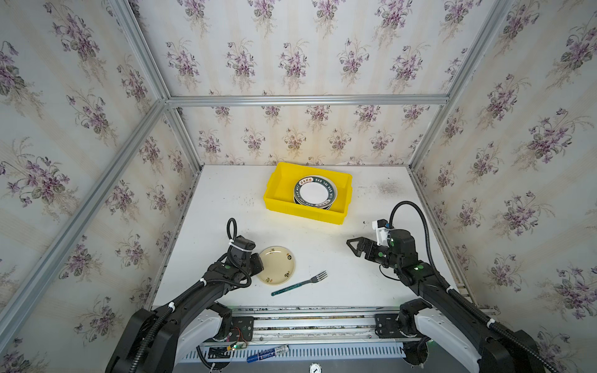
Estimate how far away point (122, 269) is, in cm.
74.1
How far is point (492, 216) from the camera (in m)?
0.807
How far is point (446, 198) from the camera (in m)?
1.042
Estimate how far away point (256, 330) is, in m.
0.748
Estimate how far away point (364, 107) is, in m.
1.061
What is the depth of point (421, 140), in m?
1.176
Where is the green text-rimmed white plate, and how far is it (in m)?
(320, 192), 1.051 m
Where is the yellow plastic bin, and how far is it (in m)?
(278, 196), 1.119 m
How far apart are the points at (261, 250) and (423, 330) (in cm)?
59.2
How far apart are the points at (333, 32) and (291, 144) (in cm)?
52.6
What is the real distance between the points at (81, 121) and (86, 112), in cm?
3.2
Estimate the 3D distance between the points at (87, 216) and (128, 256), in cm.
25.9
